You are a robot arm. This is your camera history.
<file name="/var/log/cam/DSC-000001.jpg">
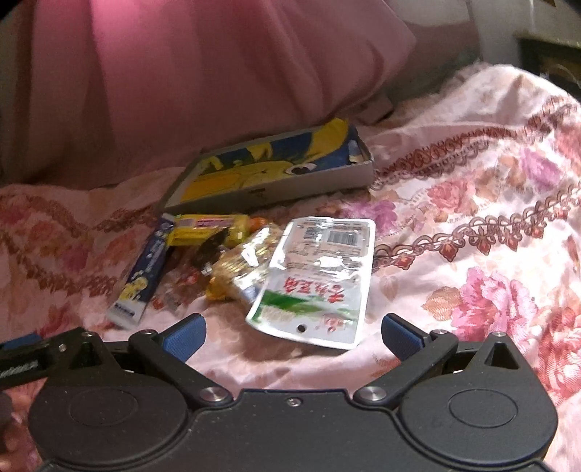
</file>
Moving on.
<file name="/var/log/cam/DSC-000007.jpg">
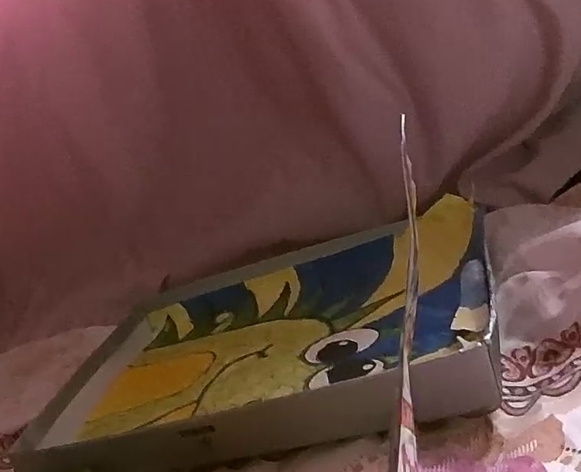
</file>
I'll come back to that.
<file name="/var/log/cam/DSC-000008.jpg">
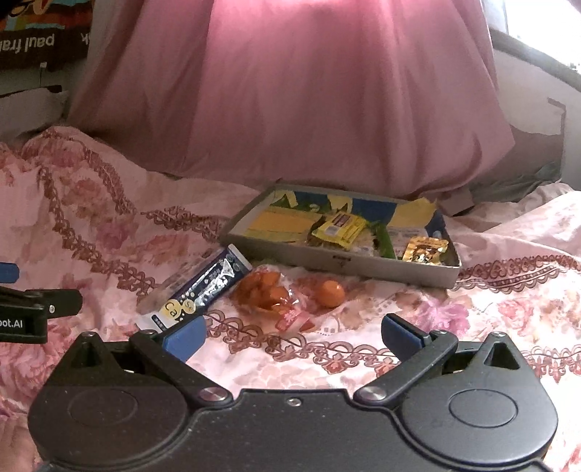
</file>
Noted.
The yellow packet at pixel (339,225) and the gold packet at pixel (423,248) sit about 135 mm from each other.
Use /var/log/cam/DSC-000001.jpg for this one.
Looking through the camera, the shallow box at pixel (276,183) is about 364 mm away.
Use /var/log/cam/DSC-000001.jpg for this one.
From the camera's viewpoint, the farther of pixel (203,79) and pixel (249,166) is pixel (203,79).
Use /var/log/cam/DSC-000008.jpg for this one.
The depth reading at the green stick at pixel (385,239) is 405 mm.
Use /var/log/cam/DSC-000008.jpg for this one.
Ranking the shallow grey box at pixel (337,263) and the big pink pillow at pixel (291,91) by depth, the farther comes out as the big pink pillow.
